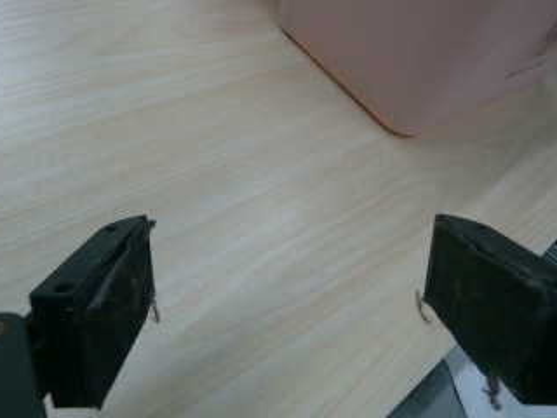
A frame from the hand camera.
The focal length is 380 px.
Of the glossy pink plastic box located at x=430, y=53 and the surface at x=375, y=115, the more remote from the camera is the surface at x=375, y=115.
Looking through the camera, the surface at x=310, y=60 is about 10.8 inches away.
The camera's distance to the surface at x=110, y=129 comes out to 7.5 inches.
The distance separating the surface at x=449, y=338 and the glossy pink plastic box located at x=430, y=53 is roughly 5.9 inches.
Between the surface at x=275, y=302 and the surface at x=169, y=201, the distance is 2.7 inches.
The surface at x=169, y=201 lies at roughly 6.9 inches from the camera.
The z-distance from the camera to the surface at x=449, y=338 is 6.8 inches.
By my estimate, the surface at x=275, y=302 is 6.4 inches from the camera.
